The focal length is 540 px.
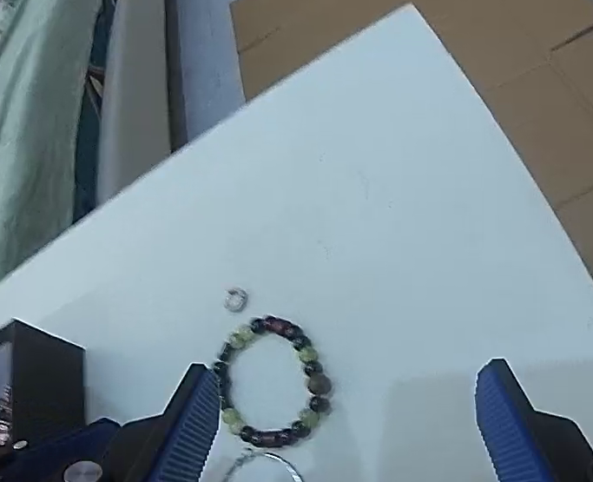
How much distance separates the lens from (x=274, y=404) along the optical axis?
0.245 metres

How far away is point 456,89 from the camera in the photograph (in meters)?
0.262

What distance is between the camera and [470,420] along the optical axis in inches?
7.58

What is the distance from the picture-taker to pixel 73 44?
825 millimetres

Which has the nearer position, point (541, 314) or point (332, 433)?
point (541, 314)

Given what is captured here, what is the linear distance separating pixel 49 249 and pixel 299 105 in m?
0.242

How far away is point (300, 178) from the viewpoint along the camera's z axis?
29.6cm

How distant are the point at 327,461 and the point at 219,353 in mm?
84

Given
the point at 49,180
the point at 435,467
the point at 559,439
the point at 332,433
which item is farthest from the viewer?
the point at 49,180

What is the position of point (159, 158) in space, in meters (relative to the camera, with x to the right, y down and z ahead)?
(-0.249, -0.147, 0.934)

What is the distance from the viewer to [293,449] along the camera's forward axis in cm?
23.0

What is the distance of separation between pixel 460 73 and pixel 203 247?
0.580 ft

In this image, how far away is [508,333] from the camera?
0.650ft

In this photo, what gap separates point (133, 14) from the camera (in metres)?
1.111

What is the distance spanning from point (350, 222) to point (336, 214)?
0.033 feet

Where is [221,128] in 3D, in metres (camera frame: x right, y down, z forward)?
(-0.051, -0.076, 0.354)

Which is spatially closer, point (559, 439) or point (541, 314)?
point (559, 439)

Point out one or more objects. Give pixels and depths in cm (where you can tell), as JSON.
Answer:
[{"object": "bracelet", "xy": [273, 371]}, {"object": "black box", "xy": [34, 375], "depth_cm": 28.6}, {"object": "ring", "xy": [235, 301]}]
